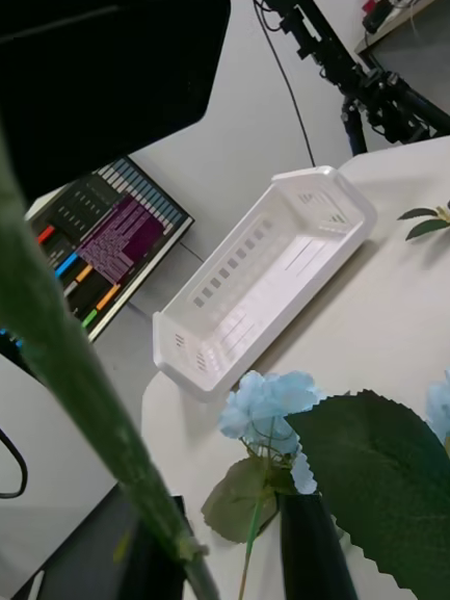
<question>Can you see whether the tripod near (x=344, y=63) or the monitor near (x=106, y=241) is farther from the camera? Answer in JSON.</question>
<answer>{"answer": "monitor"}</answer>
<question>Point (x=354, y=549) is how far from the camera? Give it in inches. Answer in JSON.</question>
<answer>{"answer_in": 11.6}</answer>
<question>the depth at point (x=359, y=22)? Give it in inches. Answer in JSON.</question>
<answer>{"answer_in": 88.1}</answer>
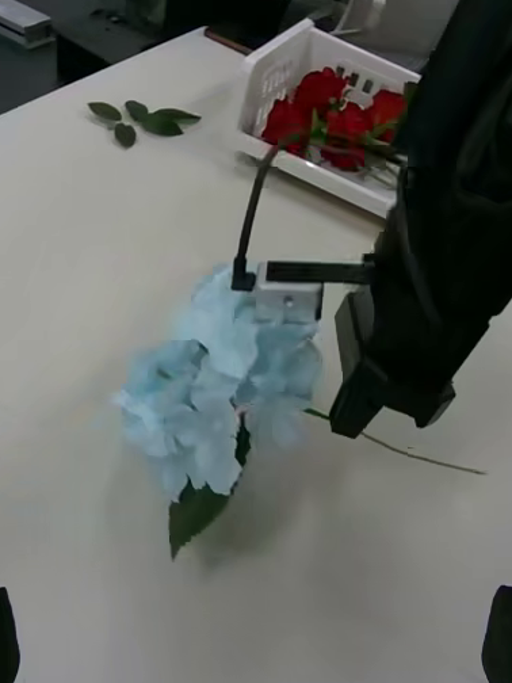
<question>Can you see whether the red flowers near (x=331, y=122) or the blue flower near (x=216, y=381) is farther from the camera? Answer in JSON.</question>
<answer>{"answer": "red flowers"}</answer>
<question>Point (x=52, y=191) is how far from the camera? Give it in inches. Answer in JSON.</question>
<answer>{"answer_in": 22.8}</answer>
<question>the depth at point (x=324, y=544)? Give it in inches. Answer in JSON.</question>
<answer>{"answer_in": 15.7}</answer>
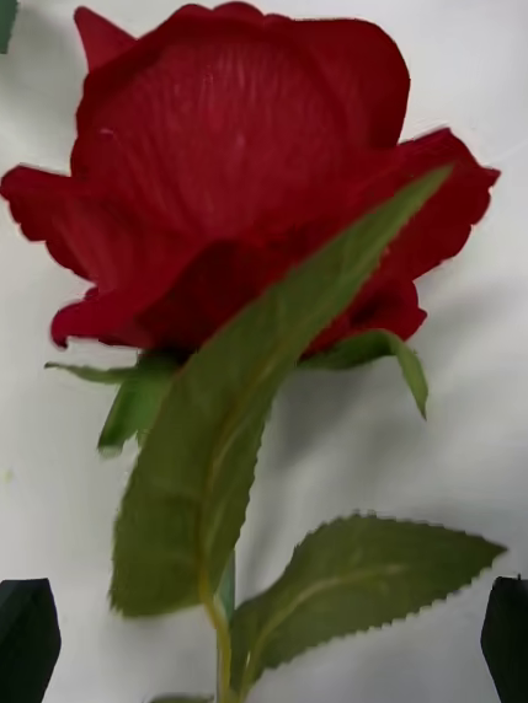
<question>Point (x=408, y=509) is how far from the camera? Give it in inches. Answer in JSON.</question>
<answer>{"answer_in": 5.2}</answer>
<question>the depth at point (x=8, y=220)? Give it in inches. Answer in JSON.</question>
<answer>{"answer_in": 5.8}</answer>
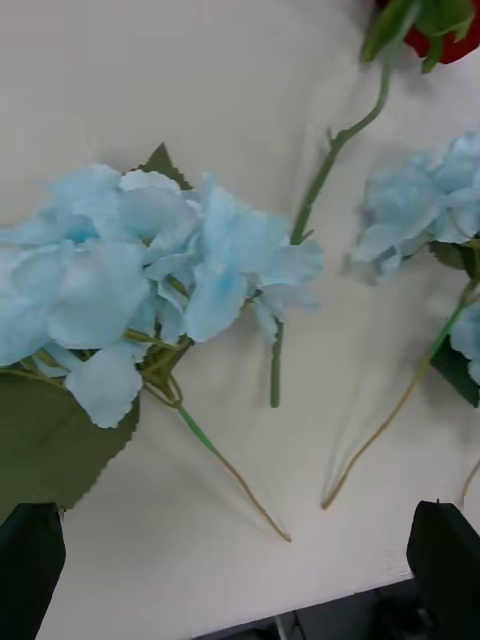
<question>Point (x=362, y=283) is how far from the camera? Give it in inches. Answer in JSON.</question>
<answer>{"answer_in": 11.2}</answer>
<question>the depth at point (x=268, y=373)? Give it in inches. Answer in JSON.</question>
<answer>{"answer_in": 10.6}</answer>
